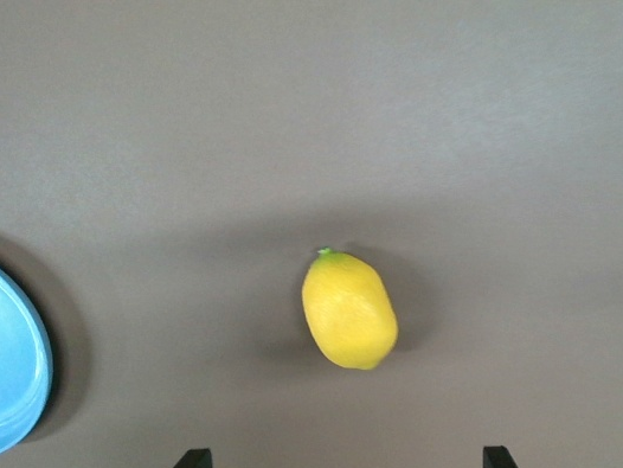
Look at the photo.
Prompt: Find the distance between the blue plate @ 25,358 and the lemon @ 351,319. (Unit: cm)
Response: 28.1 cm or so.

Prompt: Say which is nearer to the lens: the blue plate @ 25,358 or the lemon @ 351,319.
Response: The lemon, by the look of it.

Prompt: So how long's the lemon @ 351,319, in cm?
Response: Around 9.7 cm, longest side.

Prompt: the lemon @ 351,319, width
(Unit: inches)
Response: 2.3 in, roughly.

